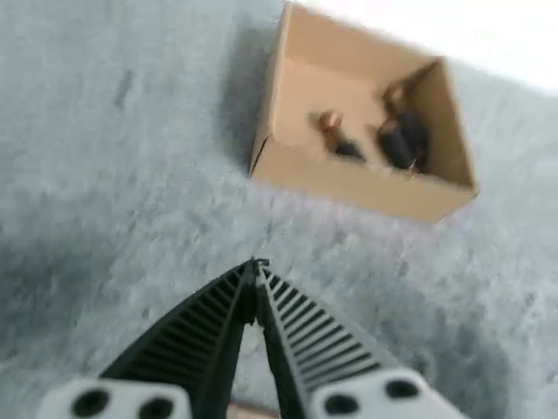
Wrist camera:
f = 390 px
Query: Is the spot at pixel (393, 388) or the spot at pixel (9, 202) the nearer one?
Result: It's the spot at pixel (393, 388).
Query: Say the depth of the spot at pixel (382, 58). [cm]
Result: 35.1 cm.
Query: For the spot at pixel (250, 147) and the spot at pixel (423, 338), how much farther from the camera is the first in cm?
Result: My estimate is 4.2 cm.
Query: So how far away from us is the spot at pixel (250, 111) in this picture in cm?
Result: It's about 31.3 cm away.
